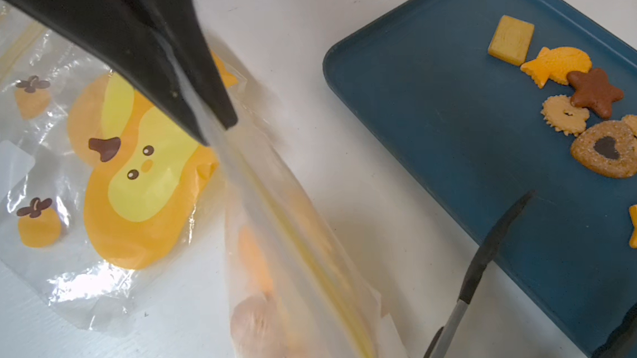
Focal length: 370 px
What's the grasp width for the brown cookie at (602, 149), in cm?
Around 5.3 centimeters.
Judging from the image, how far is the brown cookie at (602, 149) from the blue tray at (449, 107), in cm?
Around 13.3 centimeters.
